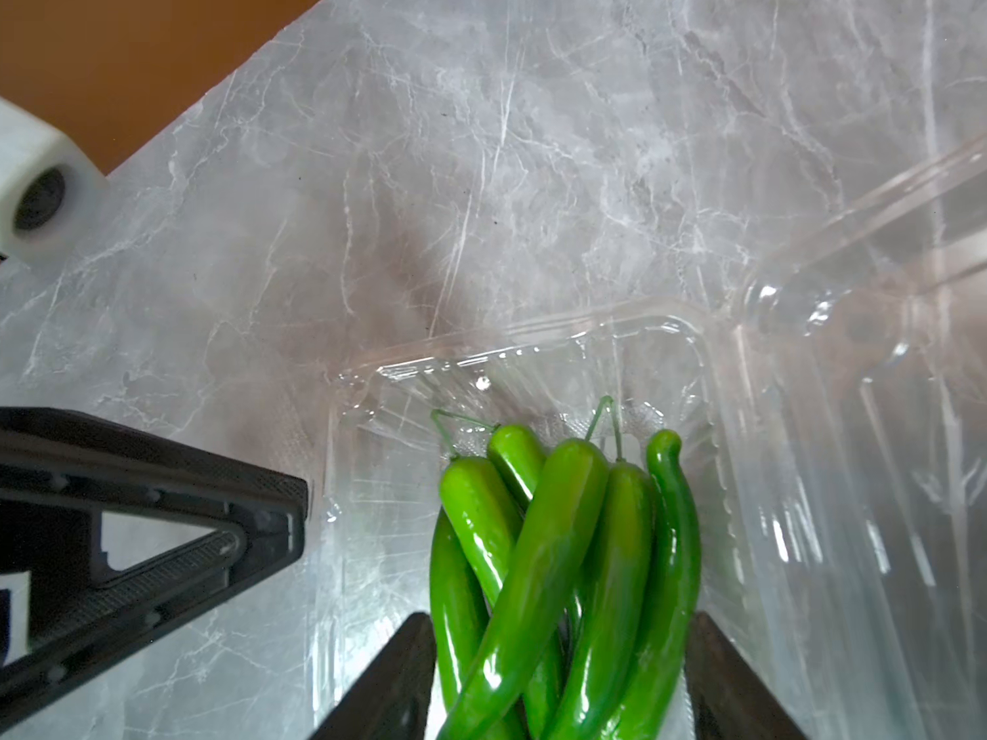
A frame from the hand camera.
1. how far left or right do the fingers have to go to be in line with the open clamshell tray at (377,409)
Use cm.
left by 8.6 cm
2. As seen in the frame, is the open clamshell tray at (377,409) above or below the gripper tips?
above
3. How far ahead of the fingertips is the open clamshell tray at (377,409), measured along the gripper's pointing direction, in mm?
118 mm
